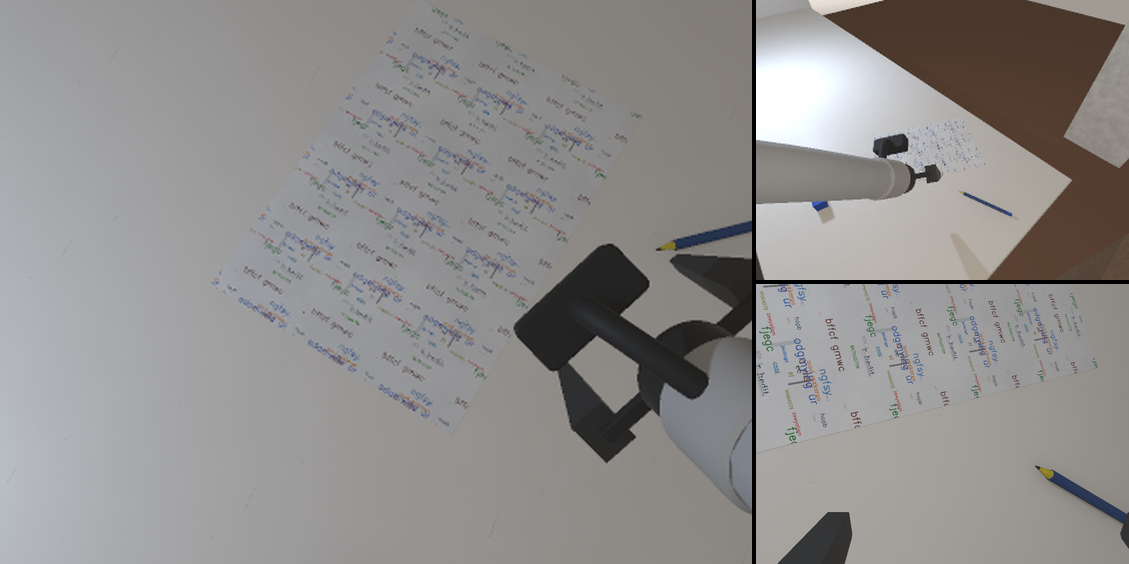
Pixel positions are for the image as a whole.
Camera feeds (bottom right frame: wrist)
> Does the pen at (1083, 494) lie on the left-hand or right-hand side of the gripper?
Right
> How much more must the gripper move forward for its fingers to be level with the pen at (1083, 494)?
97 millimeters
